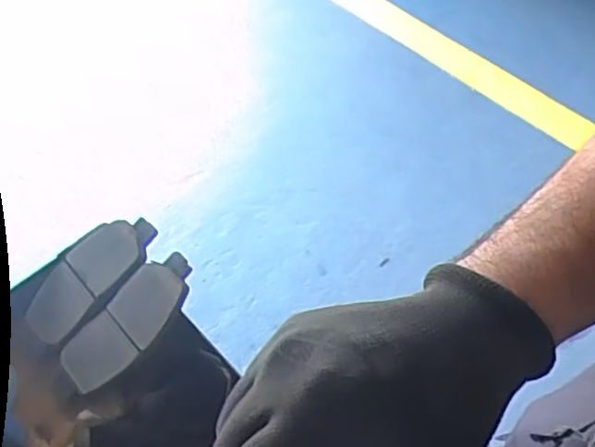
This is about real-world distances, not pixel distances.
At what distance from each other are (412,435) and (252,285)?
1228mm

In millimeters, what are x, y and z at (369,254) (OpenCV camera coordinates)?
(176, 76, 1533)

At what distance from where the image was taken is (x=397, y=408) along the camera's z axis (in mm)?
226

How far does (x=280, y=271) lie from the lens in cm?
148.4

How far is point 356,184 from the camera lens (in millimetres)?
1684

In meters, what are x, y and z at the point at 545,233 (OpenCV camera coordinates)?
(0.109, 0.004, 0.274)

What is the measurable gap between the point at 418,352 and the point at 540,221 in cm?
9.5

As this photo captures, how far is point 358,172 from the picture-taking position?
5.557 ft

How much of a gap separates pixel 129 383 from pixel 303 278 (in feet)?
3.276

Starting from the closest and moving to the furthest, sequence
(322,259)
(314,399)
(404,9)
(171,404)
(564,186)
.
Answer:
(314,399), (564,186), (171,404), (322,259), (404,9)

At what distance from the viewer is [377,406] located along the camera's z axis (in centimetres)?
22.3

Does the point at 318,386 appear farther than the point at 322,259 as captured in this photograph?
No

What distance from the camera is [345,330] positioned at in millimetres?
243

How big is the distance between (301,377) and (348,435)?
0.026 metres

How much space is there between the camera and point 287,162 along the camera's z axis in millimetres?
1690

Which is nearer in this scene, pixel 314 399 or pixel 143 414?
pixel 314 399

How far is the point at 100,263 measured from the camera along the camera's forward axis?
0.530 meters

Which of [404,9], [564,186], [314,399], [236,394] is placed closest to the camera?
[314,399]

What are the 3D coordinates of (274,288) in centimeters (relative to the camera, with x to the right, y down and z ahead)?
(-5.3, 15.1, 145.0)

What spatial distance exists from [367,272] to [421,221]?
0.340 m

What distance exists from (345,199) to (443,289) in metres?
1.382

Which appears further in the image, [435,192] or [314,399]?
[435,192]

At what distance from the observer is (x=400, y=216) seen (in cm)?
171.8
